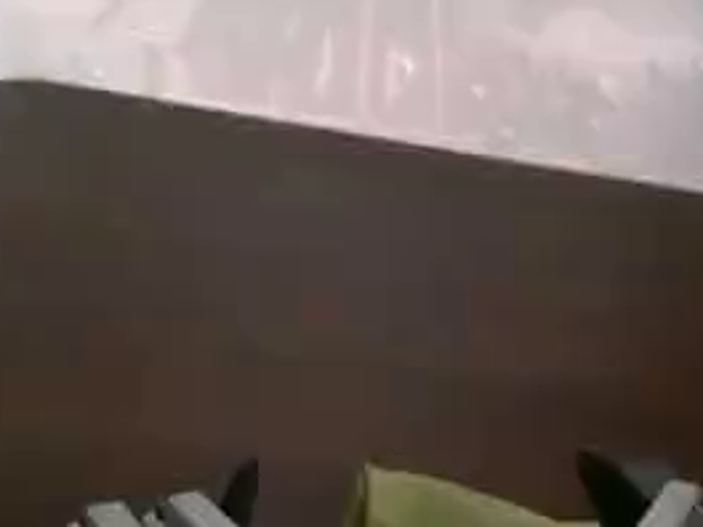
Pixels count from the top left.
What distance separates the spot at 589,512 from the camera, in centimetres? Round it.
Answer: ~27 cm
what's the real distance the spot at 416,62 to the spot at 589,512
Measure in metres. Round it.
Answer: ~0.36 m
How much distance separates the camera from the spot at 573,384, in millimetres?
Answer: ~308 mm
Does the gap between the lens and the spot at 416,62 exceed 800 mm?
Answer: No
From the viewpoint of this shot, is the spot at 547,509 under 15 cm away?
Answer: No
